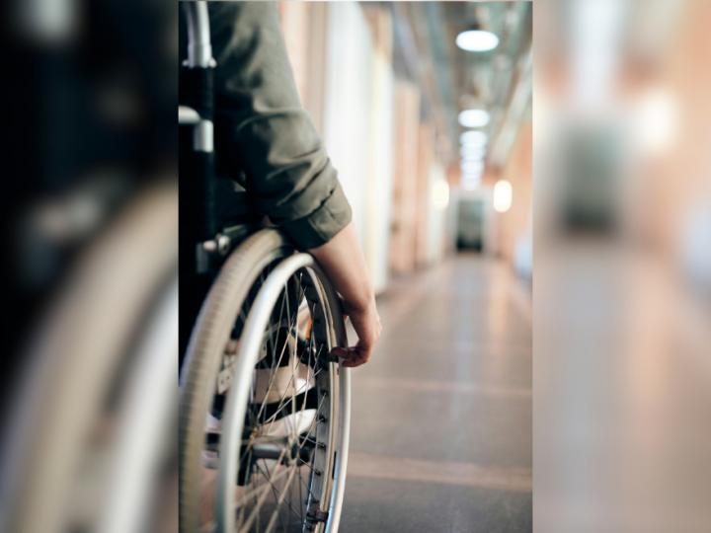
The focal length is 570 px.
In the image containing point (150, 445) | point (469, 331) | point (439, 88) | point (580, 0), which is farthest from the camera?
point (439, 88)

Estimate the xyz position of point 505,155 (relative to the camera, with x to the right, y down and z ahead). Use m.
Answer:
(0.95, -0.70, 3.59)

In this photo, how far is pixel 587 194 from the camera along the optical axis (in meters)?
1.42

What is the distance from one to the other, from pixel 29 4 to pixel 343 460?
54.6 inches

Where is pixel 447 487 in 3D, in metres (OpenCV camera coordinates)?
(0.25, 0.60, 1.55)

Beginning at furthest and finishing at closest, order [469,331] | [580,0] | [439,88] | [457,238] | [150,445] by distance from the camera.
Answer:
1. [457,238]
2. [439,88]
3. [469,331]
4. [580,0]
5. [150,445]

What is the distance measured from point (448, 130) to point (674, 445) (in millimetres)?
5481

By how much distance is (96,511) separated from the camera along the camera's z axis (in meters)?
1.36

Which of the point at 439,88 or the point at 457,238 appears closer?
the point at 439,88

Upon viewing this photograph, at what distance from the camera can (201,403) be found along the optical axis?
977 millimetres

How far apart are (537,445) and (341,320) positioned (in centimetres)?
59

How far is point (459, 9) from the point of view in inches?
66.6

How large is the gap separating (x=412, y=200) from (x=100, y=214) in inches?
265

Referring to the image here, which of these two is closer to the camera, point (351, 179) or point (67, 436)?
point (67, 436)

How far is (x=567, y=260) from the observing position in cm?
141

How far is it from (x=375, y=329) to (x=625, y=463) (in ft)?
2.23

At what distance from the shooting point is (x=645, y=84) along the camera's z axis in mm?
1377

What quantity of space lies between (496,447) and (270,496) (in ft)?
2.03

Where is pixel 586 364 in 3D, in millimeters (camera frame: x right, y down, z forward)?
(559, 238, 1377)

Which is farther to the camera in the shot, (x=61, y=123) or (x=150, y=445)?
(x=61, y=123)

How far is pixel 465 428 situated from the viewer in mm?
1593

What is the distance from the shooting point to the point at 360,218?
160cm

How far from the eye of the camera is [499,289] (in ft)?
8.50
